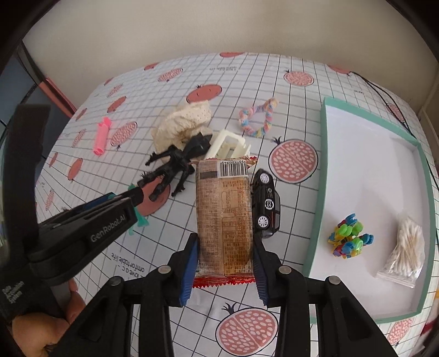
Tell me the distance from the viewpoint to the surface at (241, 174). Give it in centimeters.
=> 11.5 centimeters from the camera.
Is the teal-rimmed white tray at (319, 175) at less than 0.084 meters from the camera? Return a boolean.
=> false
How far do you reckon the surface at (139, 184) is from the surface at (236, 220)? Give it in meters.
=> My estimate is 0.137 meters.
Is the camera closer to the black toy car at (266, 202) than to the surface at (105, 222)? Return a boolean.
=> false
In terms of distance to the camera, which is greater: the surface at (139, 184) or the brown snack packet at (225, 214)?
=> That would be the surface at (139, 184).
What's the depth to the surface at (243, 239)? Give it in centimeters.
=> It's 10.5 centimeters away.
